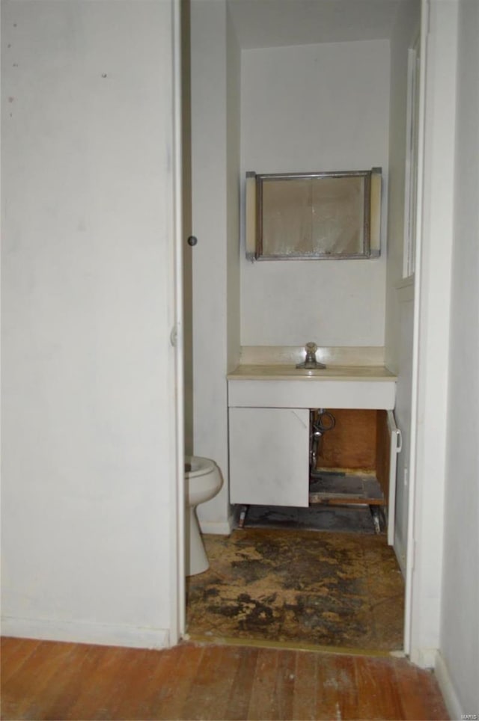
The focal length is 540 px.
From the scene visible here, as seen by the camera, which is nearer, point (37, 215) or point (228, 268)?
point (37, 215)

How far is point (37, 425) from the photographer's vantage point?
1.87 meters

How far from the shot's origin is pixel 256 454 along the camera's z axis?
2805 mm

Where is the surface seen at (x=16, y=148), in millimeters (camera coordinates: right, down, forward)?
(-753, -718, 1820)

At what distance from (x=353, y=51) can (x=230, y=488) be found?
8.50 ft

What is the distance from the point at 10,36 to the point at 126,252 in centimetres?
83

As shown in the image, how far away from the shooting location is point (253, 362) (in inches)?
132

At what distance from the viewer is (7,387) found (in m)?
1.88

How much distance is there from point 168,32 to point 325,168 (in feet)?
5.52

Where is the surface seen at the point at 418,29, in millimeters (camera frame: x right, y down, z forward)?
(734, -1356, 2203)

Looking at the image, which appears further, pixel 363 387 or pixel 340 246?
pixel 340 246

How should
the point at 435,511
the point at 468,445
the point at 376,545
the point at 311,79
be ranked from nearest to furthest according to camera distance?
1. the point at 468,445
2. the point at 435,511
3. the point at 376,545
4. the point at 311,79

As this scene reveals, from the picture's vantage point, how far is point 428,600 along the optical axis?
1.75m

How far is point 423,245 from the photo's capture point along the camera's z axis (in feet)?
5.52

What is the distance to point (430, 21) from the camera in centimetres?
164

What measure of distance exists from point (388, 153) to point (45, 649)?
2.97m

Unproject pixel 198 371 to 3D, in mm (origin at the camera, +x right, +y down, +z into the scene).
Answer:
(-215, 57, 2840)

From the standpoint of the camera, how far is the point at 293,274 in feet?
10.7

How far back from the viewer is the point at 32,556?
1.90 m

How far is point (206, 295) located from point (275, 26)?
1532 millimetres

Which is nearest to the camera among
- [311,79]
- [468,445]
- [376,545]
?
[468,445]

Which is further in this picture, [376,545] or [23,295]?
[376,545]

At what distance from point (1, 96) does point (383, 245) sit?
7.07ft
